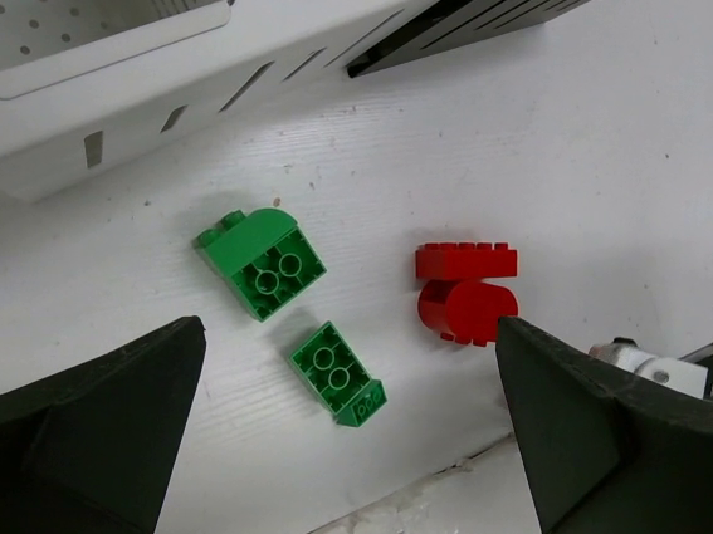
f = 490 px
<question>Check if point column 498, row 130 is closer to camera than point column 199, row 297.
1: No 2: Yes</question>
<answer>1</answer>
<question>Please determine whether point column 325, row 268 is closer to the camera than point column 425, row 337.
1: No 2: Yes</question>
<answer>2</answer>
<question>Is it the case that point column 218, row 18 is closer to the camera than point column 278, row 533?
1: Yes 2: No</question>
<answer>1</answer>
<question>depth from camera for point column 669, row 520
1: 6.5 centimeters 2: 3.0 centimeters 3: 13.9 centimeters 4: 29.8 centimeters</question>
<answer>1</answer>
